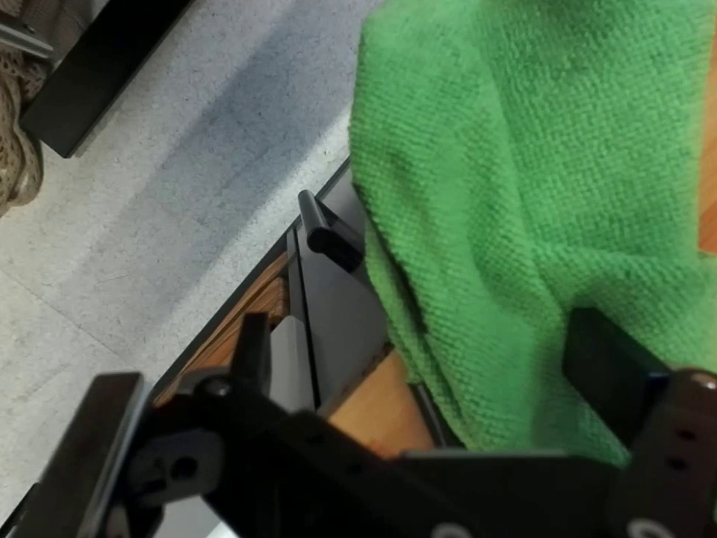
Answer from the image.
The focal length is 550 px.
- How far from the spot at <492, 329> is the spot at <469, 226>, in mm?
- roughly 29 mm
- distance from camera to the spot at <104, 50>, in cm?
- Looks like 64.0 cm.
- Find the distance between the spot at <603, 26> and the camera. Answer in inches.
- 5.9 in or so.
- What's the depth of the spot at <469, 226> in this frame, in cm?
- That's 14.8 cm.
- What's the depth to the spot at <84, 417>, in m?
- Maybe 0.100 m.
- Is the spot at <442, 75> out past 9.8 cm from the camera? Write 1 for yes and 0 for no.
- 1
